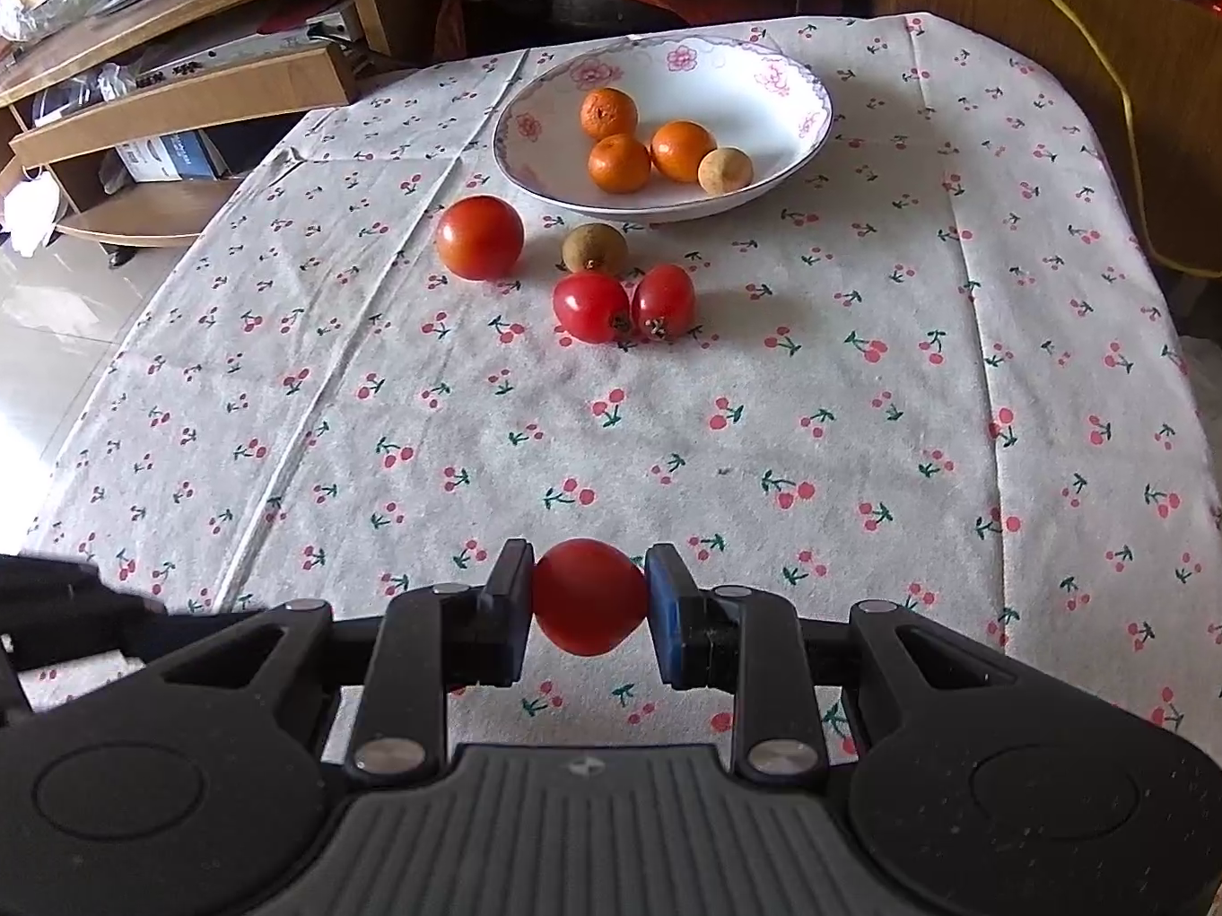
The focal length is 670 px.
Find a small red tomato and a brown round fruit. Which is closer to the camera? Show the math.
Small red tomato: pixel (587, 594), depth ≈ 13.2 cm
Brown round fruit: pixel (594, 248), depth ≈ 29.6 cm
Comparison: 13.2 < 29.6
Closer to the camera: small red tomato
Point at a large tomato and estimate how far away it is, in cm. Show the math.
Position in the image: (480, 236)
Opposite edges: (435, 238), (523, 238)
Size in the image = 523 − 435 = 88 px
Real size ≈ 4.3 cm
Depth = focal length × real size ÷ size in the image = 670 × 4.3 ÷ 88 = 32.7 cm
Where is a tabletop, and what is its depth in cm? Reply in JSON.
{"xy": [894, 408], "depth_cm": 24.2}
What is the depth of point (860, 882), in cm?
3.9
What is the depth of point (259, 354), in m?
0.329
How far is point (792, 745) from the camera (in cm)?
5.9
